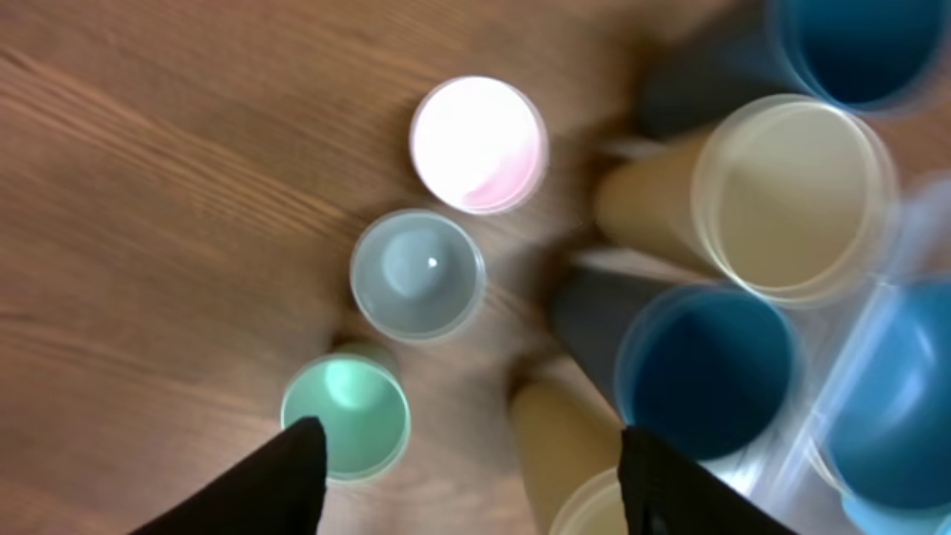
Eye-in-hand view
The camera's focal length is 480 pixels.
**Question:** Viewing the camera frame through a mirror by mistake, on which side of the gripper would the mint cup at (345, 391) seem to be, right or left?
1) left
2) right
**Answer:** 2

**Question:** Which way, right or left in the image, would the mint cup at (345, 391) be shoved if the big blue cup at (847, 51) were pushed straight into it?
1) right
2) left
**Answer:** 2

